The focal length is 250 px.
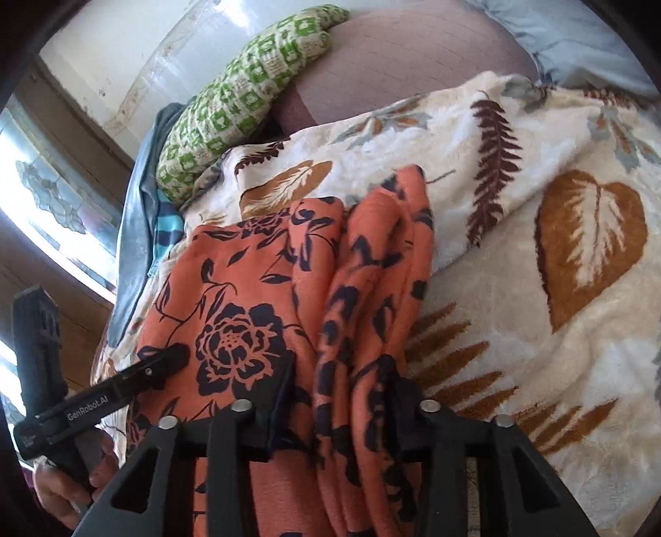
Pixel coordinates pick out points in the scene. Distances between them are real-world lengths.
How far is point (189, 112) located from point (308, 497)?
2.164 ft

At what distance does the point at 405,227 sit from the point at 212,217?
0.374 meters

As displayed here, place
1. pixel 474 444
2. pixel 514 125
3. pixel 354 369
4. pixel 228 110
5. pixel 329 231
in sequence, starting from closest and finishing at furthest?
pixel 474 444 → pixel 354 369 → pixel 329 231 → pixel 514 125 → pixel 228 110

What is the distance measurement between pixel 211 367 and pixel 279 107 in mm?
503

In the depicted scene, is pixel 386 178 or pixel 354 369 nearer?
pixel 354 369

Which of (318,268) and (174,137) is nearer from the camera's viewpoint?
(318,268)

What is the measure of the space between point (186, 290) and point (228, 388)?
9.3cm

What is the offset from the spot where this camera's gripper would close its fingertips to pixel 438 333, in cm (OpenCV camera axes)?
(5.9, -1.2, 0.8)

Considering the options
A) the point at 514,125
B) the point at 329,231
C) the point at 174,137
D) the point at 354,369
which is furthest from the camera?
the point at 174,137

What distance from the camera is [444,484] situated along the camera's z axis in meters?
0.045

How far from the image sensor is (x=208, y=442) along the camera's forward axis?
63 mm

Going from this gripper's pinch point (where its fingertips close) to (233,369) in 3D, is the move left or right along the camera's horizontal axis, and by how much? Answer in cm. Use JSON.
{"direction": "left", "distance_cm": 5.8}

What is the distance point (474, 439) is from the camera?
2.44 inches

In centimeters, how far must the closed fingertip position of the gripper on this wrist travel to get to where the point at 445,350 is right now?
6.1

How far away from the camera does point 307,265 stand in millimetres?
132

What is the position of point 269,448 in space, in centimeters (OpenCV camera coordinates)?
(-2.0, 4.7, 6.4)

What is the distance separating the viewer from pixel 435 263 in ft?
0.521

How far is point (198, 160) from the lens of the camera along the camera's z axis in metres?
0.427

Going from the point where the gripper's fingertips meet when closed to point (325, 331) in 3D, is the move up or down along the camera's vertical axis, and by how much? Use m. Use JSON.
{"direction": "up", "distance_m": 0.021}

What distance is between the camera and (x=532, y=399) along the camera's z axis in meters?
0.089

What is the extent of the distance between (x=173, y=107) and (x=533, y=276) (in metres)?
0.861

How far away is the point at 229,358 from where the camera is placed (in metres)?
0.133

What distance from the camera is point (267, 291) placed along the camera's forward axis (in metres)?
0.144

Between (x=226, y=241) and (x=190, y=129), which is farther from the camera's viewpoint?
(x=190, y=129)

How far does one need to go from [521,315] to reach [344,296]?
0.345 feet

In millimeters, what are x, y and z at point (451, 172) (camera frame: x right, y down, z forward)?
(101, -102, 186)

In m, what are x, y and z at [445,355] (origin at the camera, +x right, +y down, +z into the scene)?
(0.061, 0.036, 0.129)
